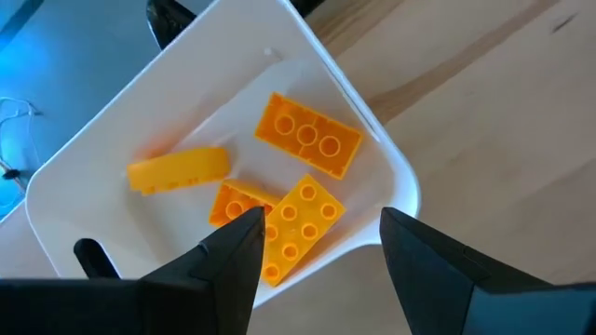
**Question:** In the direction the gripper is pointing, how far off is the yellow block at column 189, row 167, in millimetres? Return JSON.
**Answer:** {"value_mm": 96}

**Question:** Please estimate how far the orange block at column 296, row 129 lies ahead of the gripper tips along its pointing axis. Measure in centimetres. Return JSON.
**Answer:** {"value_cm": 9.3}

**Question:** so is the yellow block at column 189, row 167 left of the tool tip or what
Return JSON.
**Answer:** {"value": true}

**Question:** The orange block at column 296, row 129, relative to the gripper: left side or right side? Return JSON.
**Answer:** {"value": "left"}

